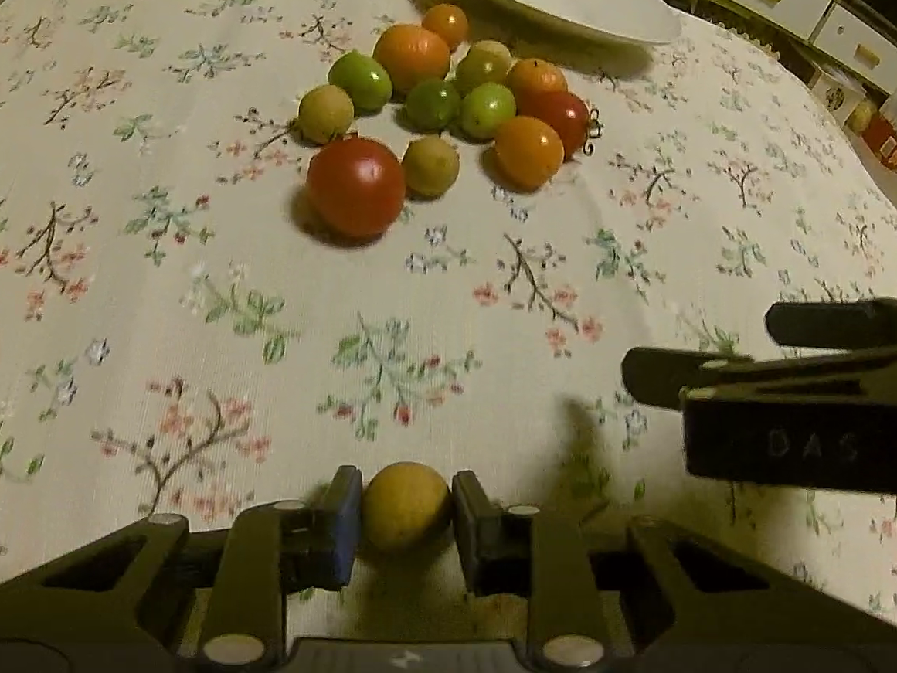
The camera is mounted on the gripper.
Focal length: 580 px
[request] Would the orange tomato at (528, 144) lead if the orange tomato at (528, 144) and the small tan round fruit at (407, 496) got reeled in toward the camera together?
[reply] no
[request] Loading items starting from the right side of the image, is the red tomato at (355, 178) loaded before or after the orange tomato at (528, 144)?
[reply] after
[request] If you slide a card upward over the picture from the bottom, which of the small tan round fruit at (407, 496) or the red tomato at (355, 178) disappears sooner?
[reply] the small tan round fruit
[request] If you removed whichever of the orange tomato at (528, 144) or the red tomato at (355, 178) is further left in the image, which would remain?
[reply] the orange tomato
[request] In a camera coordinate system whose z axis points into the scene, would the small tan round fruit at (407, 496) sit at a higher z than the red tomato at (355, 178)?
[reply] no
